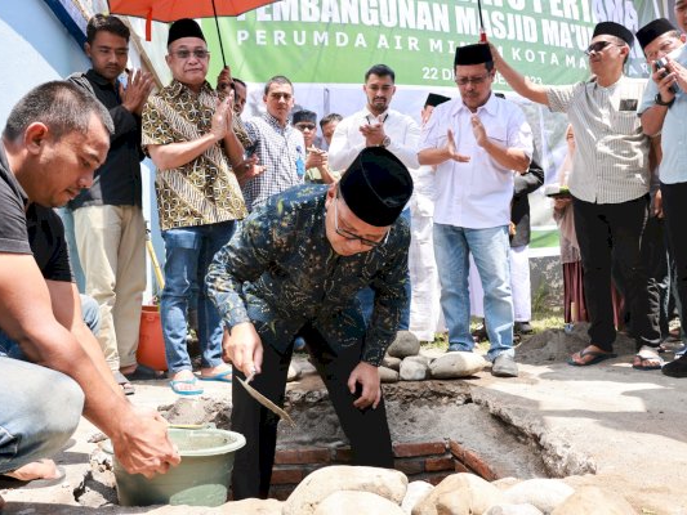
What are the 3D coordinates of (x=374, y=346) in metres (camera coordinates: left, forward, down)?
(-0.13, 3.15, 0.39)

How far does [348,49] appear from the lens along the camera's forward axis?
7.36 metres

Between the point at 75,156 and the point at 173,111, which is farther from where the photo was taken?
the point at 173,111

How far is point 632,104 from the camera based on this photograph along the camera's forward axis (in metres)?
4.93

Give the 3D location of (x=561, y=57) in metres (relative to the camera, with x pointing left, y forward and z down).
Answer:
(-2.47, 8.27, -2.27)

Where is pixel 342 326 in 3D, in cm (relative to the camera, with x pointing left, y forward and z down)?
(1, 326, 31)

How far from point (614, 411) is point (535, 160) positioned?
129 inches

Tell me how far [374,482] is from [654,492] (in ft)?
3.16

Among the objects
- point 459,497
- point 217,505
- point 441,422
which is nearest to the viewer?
point 459,497

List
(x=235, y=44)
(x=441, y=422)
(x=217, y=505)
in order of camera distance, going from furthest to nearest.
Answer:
(x=235, y=44), (x=441, y=422), (x=217, y=505)

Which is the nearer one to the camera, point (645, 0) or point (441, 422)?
point (441, 422)

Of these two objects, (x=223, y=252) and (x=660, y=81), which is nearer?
(x=223, y=252)

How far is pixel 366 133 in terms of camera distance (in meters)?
4.97

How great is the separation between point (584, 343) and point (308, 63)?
3757 millimetres

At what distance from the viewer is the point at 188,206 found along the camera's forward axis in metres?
4.33

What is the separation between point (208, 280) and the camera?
302 centimetres

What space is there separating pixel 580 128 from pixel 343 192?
9.84 ft

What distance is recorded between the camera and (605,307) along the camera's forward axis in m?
5.04

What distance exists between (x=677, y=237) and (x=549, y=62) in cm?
427

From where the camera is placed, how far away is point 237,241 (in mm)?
3039

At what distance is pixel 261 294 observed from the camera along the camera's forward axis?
320 cm

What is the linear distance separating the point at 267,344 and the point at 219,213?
143 cm

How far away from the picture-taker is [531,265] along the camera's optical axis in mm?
8519
